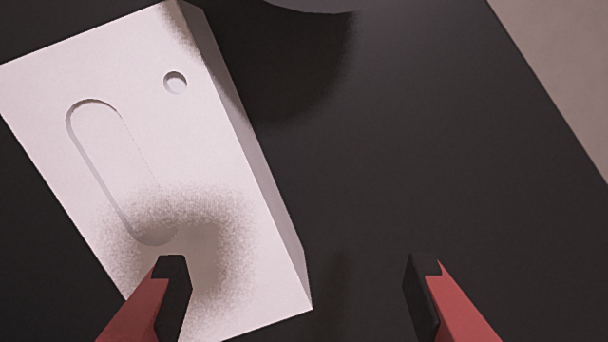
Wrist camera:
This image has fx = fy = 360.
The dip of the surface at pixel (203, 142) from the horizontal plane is 0°.
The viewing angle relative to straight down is 20°.
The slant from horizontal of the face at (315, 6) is 0°.
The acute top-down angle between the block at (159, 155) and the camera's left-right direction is 70°.
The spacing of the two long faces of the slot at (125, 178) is 2 cm.
